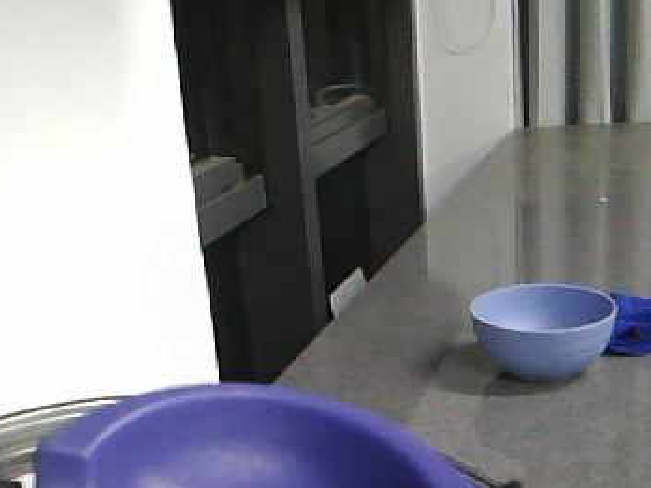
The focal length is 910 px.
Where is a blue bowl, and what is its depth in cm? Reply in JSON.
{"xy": [519, 328], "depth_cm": 98.6}
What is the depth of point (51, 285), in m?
0.654
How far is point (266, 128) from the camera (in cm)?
165.1
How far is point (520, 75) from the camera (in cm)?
232.3
